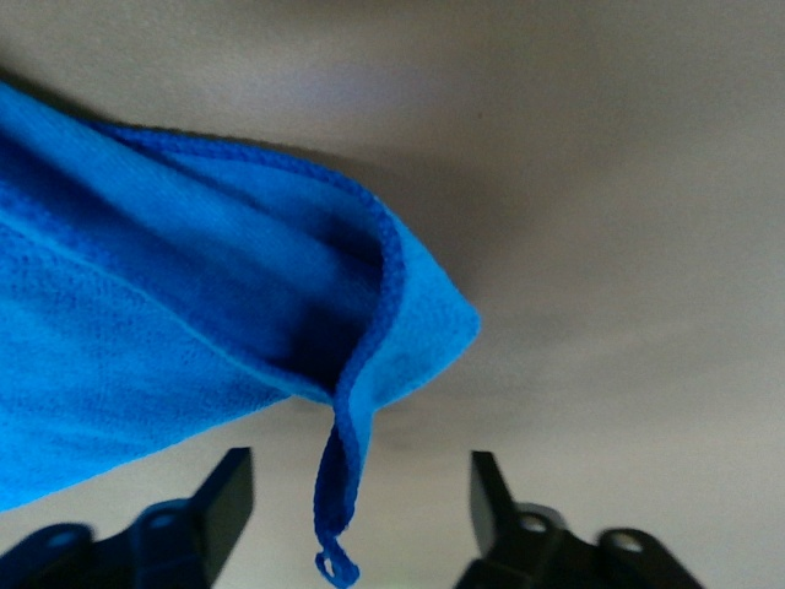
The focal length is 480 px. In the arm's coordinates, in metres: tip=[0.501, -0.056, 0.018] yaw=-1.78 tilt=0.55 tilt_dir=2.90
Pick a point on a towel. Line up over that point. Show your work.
Towel: pixel (194, 281)
Spot straight below the gripper: (364, 469)
Gap right in the image ~ -0.046 m
Gap up in the image ~ 0.070 m
Image right, in the arm's axes = (cos(yaw), sin(yaw)) = (cos(-1.78), sin(-1.78)) = (-0.208, -0.978)
Image up, in the arm's axes = (-sin(yaw), cos(yaw)) = (0.978, -0.208)
Move = gap right * image right + gap up * image up = -0.046 * (-0.208, -0.978) + 0.070 * (0.978, -0.208) = (0.078, 0.030) m
Goal = tip + move = (0.501, -0.056) + (0.078, 0.030) = (0.579, -0.026) m
Length of the move = sqrt(0.078**2 + 0.030**2) = 0.084 m
Already lined up (within 0.02 m)? 0.084 >= 0.02, so no
